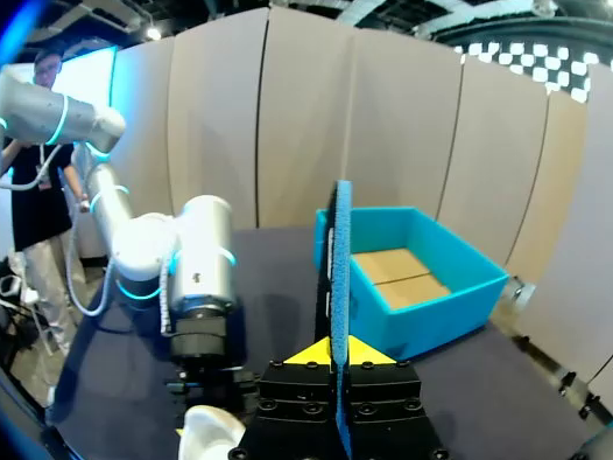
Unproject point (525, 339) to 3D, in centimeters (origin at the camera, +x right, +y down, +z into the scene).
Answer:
(146.3, 73.1, 104.5)

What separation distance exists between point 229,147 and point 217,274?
4.479ft

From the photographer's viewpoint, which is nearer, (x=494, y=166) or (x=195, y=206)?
(x=195, y=206)

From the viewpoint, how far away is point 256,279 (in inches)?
22.89

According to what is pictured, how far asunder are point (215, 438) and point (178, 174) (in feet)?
6.058

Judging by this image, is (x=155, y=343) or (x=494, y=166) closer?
(x=155, y=343)

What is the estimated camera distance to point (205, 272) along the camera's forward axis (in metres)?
0.313

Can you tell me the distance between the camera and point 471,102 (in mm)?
1340

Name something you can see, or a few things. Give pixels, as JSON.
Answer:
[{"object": "insole", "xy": [337, 264]}]

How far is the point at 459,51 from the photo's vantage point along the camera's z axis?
1.201 metres

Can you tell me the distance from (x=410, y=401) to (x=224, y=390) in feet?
0.979

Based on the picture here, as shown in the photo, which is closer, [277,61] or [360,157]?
[277,61]

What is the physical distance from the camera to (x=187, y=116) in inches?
57.24

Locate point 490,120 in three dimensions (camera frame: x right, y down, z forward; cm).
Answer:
(133.0, -86.6, 133.1)

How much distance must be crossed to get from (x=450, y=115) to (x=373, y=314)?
1.762 metres

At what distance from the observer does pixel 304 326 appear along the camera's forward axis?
450 millimetres

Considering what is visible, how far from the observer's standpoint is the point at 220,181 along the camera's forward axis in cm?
159.9

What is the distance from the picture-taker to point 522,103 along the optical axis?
3.754 feet
